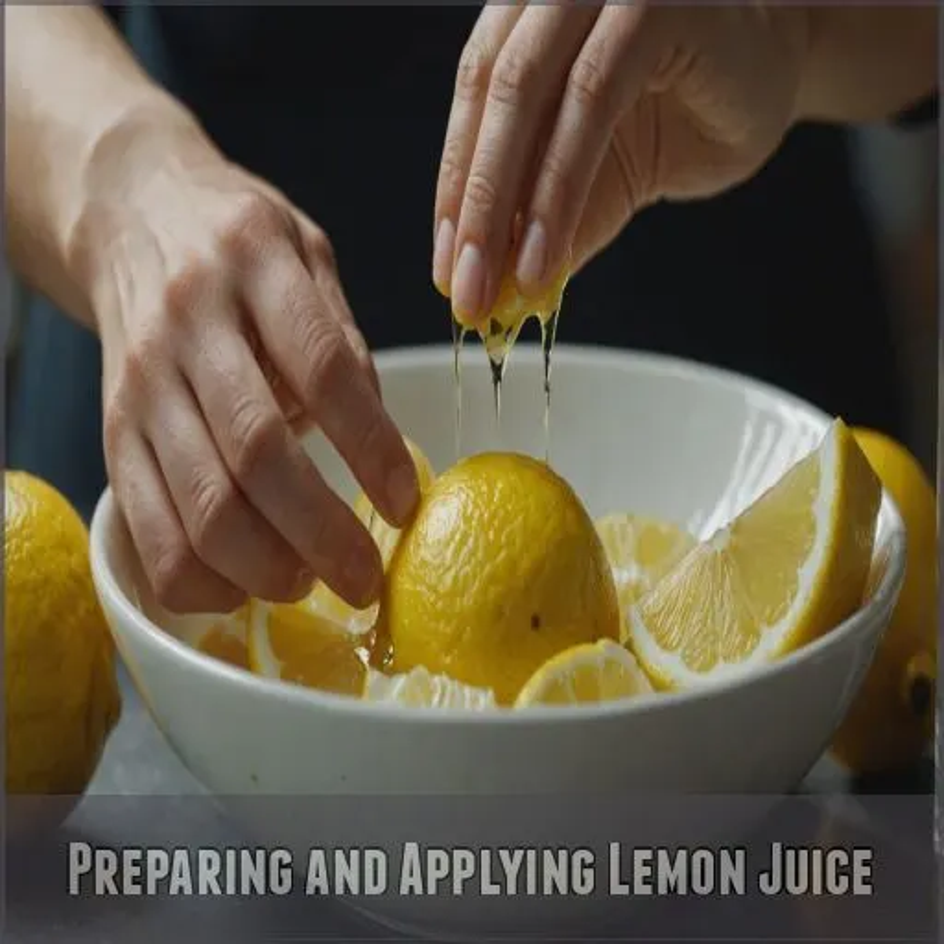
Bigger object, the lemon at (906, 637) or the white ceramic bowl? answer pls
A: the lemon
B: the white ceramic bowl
B
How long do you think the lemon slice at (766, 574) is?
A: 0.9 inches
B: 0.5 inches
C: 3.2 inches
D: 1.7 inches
C
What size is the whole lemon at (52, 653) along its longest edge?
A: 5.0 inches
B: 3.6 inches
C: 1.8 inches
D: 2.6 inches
B
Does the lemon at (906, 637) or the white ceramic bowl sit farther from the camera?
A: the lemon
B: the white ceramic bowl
A
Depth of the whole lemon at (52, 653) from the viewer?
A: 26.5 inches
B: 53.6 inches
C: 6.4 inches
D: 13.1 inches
A
